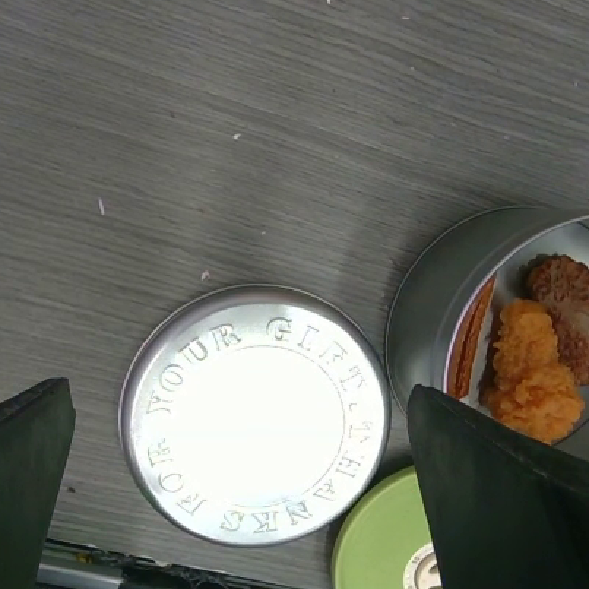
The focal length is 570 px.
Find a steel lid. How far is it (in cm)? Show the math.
Position in the image: (255, 399)
Edges: (133, 476), (374, 355)
Span in pixels = sqrt((374 - 133)**2 + (476 - 355)**2) = 270 px
Real span ~ 12.9 cm
Distance = focal length * real span / span in pixels = 570 * 12.9 / 270 = 27.2 cm
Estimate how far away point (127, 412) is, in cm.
26.6
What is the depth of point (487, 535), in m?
0.101
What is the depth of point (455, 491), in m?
0.116
